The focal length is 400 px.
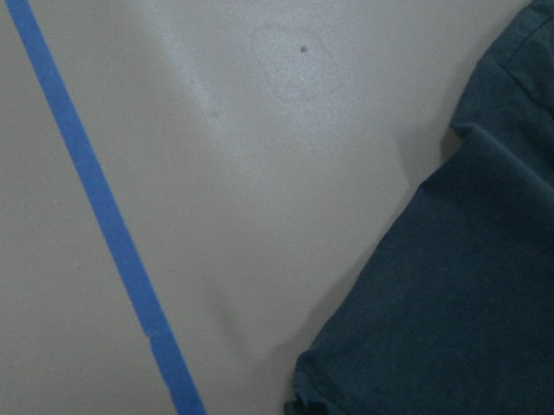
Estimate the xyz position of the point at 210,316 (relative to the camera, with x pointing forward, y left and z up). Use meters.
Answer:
(0.169, 0.028, -0.045)

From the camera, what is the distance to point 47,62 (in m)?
0.190

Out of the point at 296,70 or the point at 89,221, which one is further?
the point at 296,70

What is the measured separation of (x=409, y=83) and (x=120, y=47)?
14.8 cm

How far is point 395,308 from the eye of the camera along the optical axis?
0.581 ft

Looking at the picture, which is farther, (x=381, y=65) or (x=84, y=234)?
(x=381, y=65)

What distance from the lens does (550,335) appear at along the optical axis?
0.183 m

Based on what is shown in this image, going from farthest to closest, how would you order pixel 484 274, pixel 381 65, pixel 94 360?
pixel 381 65 > pixel 484 274 > pixel 94 360

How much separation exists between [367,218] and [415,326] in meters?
0.052

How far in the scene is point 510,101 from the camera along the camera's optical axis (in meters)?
0.212

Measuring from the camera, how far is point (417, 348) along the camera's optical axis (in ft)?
0.571

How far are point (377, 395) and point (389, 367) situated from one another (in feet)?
0.041

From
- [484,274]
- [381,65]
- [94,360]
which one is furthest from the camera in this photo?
[381,65]

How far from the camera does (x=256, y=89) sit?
0.201 metres

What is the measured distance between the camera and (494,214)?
193 mm

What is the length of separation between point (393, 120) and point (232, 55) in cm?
8.9

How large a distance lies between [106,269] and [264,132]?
0.094m

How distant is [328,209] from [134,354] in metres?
0.104

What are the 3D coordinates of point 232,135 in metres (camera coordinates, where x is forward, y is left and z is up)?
(0.193, 0.022, 0.036)

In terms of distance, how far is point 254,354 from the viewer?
0.167 m

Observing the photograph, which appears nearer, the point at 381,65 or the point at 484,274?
the point at 484,274

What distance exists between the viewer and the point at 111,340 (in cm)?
16.2

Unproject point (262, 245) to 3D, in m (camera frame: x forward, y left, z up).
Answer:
(0.180, 0.007, -0.016)
